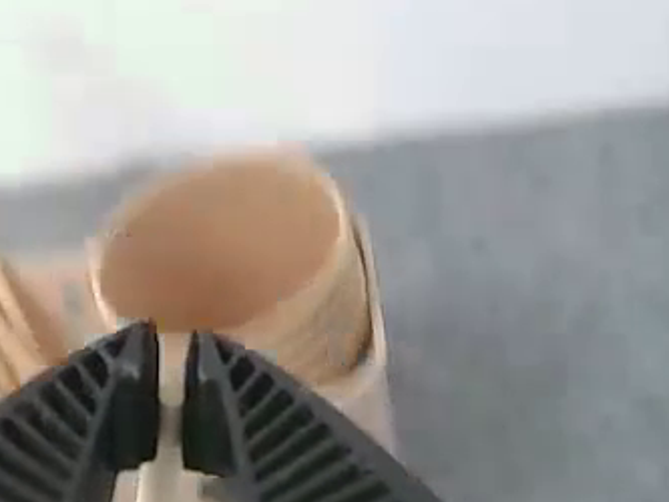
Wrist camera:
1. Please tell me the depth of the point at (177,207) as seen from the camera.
It's 0.283 m away.
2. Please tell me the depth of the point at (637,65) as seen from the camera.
It's 0.540 m away.
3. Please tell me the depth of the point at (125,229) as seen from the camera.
It's 0.273 m away.
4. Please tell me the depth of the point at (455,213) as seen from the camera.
It's 0.506 m away.
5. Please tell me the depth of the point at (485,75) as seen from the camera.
It's 0.550 m away.
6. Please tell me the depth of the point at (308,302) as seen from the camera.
It's 0.232 m away.
